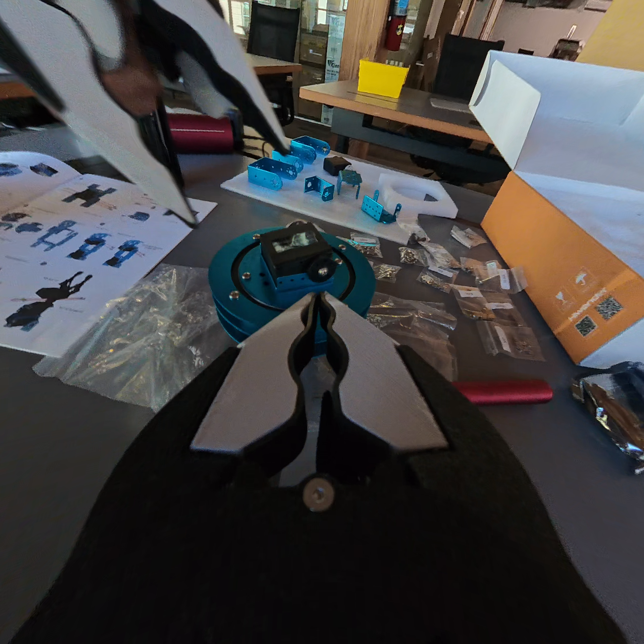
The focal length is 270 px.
Judging by eye, the point at column 28, row 307 is 23.8 cm from the camera.
In this image, the depth of the point at column 504, row 231 is roughly 38.8 cm.
Comparing the point at column 500, row 468 and the point at column 567, row 471, the more distant object is the point at column 567, row 471.
The vector from the point at column 31, row 483 to the point at column 583, row 512 has a length of 34.4 cm.
Along the camera's viewing axis, the point at column 583, row 512 is 17.8 cm out.
